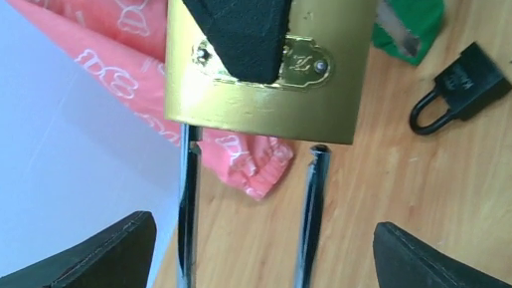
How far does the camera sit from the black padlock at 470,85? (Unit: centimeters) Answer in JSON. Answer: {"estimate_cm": 35.4}
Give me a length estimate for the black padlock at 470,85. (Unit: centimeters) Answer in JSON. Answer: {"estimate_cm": 8.5}
